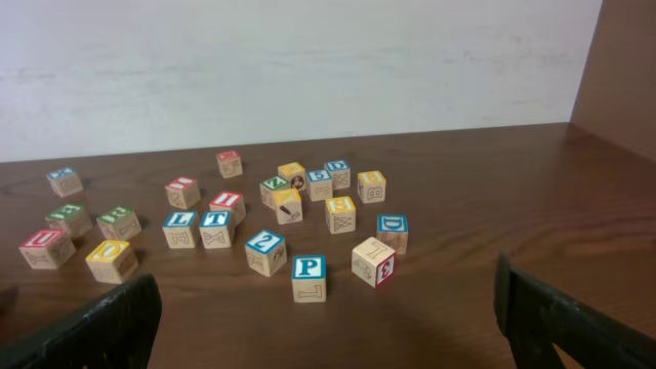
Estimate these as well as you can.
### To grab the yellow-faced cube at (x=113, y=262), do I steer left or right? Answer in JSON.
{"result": "left"}

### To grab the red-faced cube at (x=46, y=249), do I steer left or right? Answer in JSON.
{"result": "left"}

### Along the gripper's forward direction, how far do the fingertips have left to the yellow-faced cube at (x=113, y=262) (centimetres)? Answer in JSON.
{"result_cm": 18.0}

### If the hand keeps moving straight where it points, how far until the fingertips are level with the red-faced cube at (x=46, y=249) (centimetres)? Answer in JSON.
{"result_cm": 20.5}

